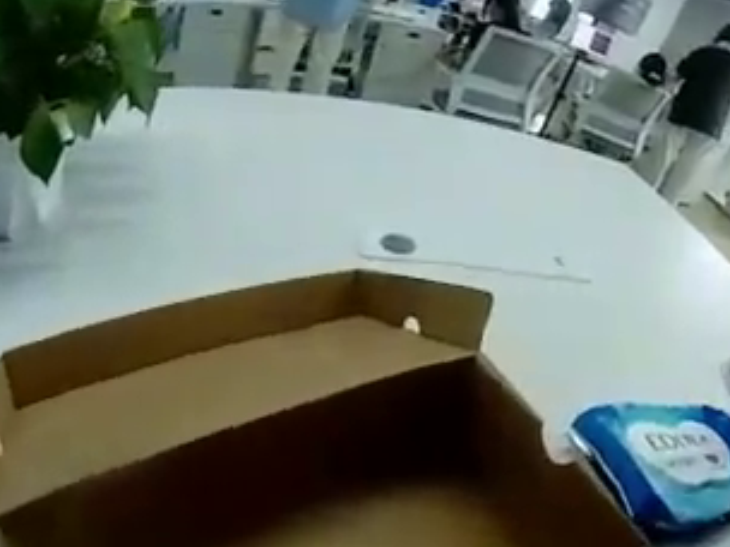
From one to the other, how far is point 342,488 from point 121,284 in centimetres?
28.9

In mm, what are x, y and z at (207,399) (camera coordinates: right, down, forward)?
(-89, 63, 264)

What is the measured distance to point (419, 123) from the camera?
0.958 metres

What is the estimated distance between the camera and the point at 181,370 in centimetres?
32.1

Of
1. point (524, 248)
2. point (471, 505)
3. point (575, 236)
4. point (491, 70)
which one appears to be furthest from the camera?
point (491, 70)

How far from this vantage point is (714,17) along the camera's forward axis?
4030 millimetres

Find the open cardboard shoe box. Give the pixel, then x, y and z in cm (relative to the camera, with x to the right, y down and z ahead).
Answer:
[250,483], at (-6.7, 10.7, 25.4)

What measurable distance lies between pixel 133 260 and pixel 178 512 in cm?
30.2

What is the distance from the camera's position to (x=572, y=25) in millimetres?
3081

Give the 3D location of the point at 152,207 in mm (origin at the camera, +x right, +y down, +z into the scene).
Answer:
(-251, -86, 553)

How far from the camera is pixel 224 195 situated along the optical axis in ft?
1.957

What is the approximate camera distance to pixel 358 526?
277 mm

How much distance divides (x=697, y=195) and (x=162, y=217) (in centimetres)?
398.1

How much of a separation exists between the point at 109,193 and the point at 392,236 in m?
0.362

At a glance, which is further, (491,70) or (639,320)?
(491,70)

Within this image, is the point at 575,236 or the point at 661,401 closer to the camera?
the point at 661,401

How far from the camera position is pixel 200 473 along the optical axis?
0.752 ft

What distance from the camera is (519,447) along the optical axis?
0.266m
